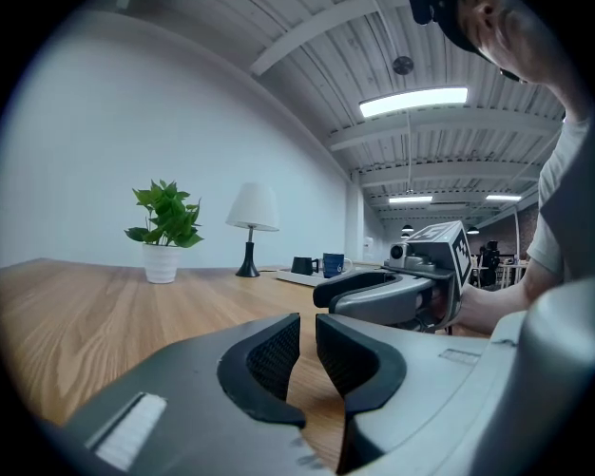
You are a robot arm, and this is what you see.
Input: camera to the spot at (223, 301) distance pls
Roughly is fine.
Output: 0.27 m
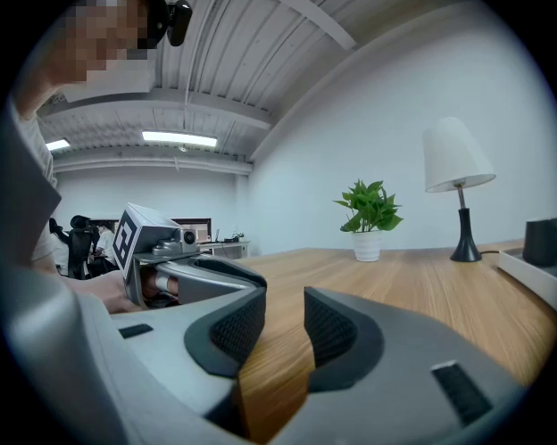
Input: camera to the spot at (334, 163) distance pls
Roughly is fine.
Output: 1.25 m
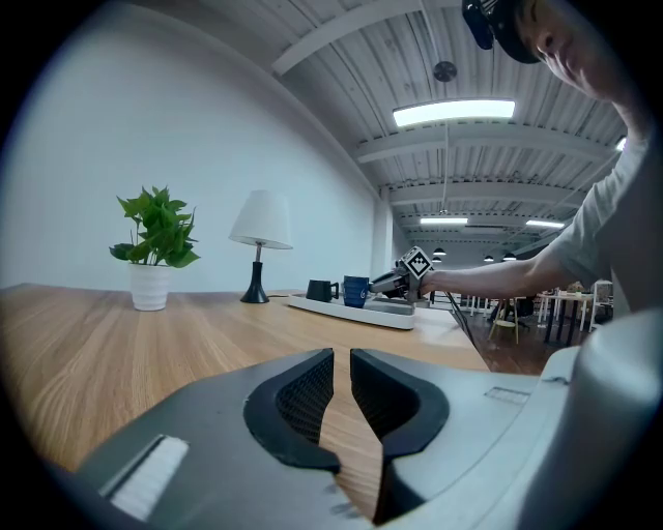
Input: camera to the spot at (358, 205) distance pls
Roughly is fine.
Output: 2.60 m
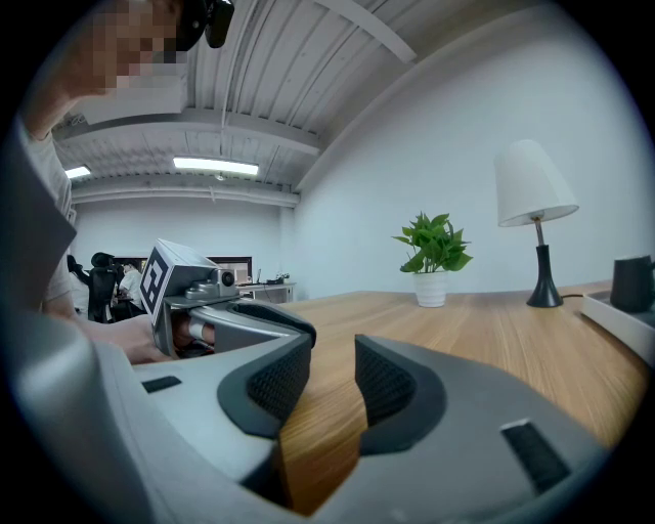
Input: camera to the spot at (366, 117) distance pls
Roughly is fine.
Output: 1.42 m
